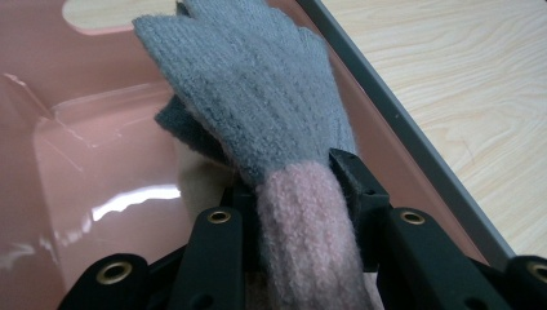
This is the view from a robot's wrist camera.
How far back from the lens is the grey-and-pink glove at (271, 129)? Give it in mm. 89 millimetres
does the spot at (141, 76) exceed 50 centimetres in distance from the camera nope
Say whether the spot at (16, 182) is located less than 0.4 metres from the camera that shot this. yep
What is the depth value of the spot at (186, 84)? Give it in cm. 8.8 centimetres
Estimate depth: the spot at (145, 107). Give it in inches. 8.3 inches
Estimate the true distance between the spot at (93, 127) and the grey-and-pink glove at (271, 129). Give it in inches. 6.5 inches
